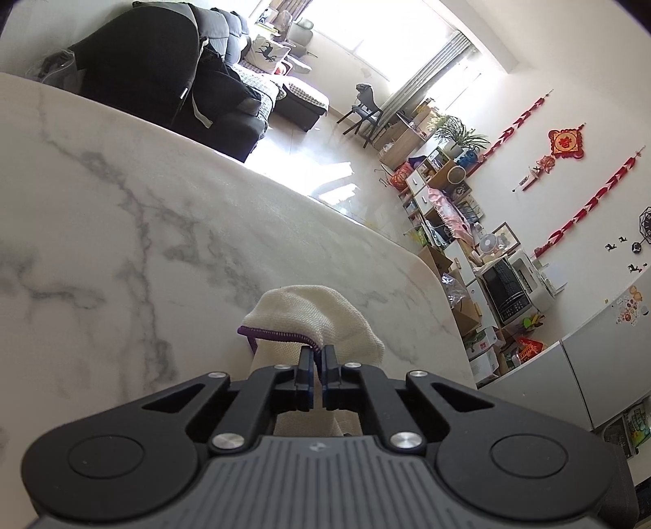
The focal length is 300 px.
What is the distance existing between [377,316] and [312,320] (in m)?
0.230

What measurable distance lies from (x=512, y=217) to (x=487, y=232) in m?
0.290

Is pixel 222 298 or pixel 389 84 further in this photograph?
pixel 389 84

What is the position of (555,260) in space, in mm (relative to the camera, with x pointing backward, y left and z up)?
(-1819, -1866, 155)

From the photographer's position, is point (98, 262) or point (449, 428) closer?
point (449, 428)

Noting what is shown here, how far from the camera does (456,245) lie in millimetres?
2421

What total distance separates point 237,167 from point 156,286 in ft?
0.793

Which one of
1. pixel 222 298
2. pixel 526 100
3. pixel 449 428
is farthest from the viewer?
pixel 526 100

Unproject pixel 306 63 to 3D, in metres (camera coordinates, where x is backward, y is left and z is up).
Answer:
(-3.647, 0.144, 3.216)

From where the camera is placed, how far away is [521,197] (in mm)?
2258

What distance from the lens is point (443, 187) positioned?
10.018 feet

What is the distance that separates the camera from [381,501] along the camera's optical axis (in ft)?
0.137

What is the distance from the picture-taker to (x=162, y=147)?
13.01 inches

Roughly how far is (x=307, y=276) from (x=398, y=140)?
4270 mm

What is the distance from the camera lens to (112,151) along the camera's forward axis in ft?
0.897

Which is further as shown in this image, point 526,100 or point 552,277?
point 526,100

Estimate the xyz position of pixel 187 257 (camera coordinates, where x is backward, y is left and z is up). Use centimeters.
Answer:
(-26.2, 12.0, 2.1)

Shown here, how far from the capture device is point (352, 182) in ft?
9.513

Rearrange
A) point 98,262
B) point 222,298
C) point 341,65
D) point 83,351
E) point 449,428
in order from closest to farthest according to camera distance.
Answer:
1. point 449,428
2. point 83,351
3. point 98,262
4. point 222,298
5. point 341,65

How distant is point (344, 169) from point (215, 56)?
2.242 metres

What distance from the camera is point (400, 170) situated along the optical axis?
11.924ft

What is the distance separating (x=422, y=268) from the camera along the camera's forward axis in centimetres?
56.4

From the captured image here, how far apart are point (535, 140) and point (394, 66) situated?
2.668 metres
